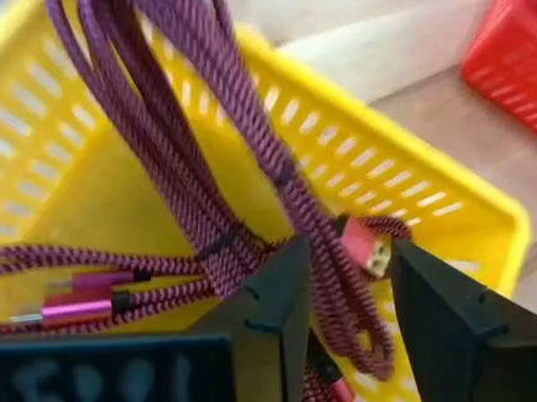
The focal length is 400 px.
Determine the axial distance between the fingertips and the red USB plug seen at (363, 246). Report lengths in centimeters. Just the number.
2.3
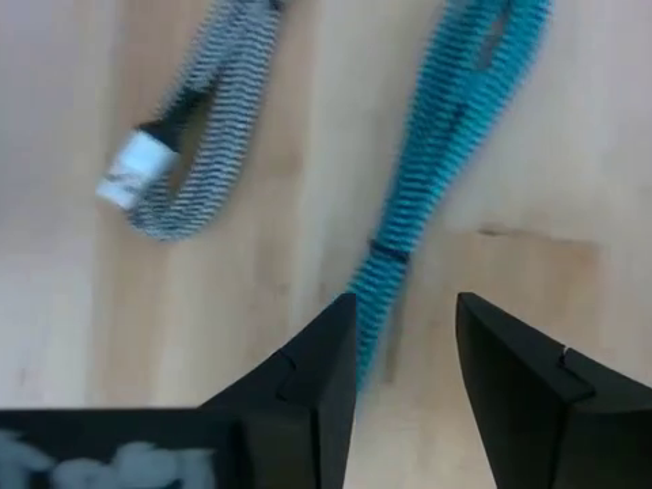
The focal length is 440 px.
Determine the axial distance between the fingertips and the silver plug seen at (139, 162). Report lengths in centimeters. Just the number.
3.3
